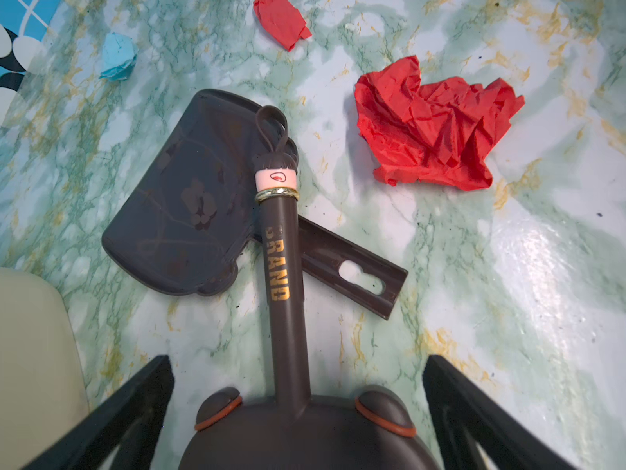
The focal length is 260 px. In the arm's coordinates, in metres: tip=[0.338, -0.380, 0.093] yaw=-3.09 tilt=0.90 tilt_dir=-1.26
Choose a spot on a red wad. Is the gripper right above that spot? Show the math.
Red wad: at (432, 126)
Spot straight below the gripper: (331, 354)
Offset right in the image ~ 0.078 m
Offset up in the image ~ 0.125 m
Image right, in the arm's axes = (cos(yaw), sin(yaw)) = (cos(-3.09), sin(-3.09)) = (-0.999, -0.052)
Image up, in the arm's axes = (-sin(yaw), cos(yaw)) = (0.052, -0.999)
Move = offset right * image right + offset up * image up = 0.078 * (-0.999, -0.052) + 0.125 * (0.052, -0.999) = (-0.071, -0.129) m
Target = tip + move = (0.338, -0.380) + (-0.071, -0.129) = (0.267, -0.509) m
Distance to move = sqrt((-0.071)**2 + (-0.129)**2) = 0.147 m
Lined up (within 0.02 m)? 0.147 >= 0.02, so no
